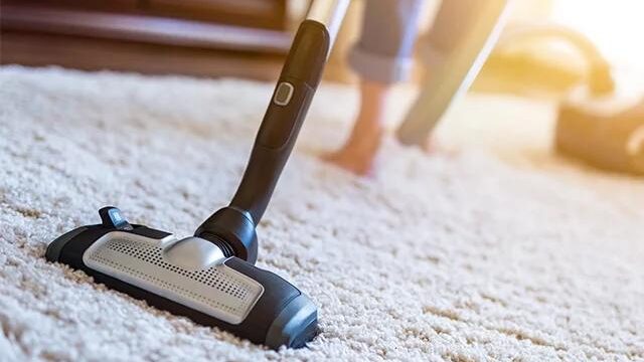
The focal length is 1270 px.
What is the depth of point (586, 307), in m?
2.233
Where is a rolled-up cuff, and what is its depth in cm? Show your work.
Pixel: (379, 66)
Edge pixels: (348, 59), (409, 72)
Size in the image = sqrt((409 - 348)^2 + (72 - 59)^2) = 62 px
True size ≈ 14.0 cm
Depth = focal length * true size / size in the image = 1270 * 14.0 / 62 = 286.8 cm
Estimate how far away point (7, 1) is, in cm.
382.4
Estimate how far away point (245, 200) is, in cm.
203.2
